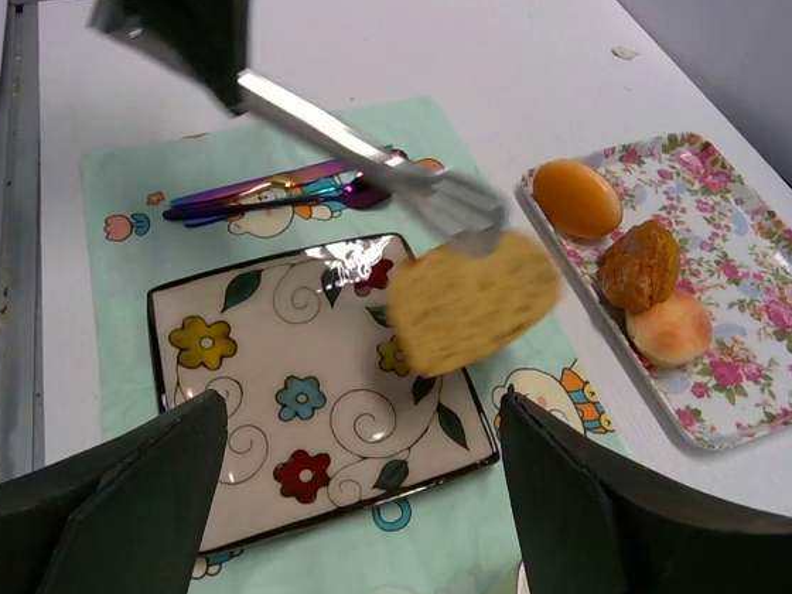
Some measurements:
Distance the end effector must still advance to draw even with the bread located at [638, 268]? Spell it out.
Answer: twenty-three centimetres
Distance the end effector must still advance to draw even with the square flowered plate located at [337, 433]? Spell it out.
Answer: eleven centimetres
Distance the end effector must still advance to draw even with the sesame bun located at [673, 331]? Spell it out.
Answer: eighteen centimetres
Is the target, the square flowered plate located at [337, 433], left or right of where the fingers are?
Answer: left
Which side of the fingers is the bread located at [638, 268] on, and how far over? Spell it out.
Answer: twenty centimetres right
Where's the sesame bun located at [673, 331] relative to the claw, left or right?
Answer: right
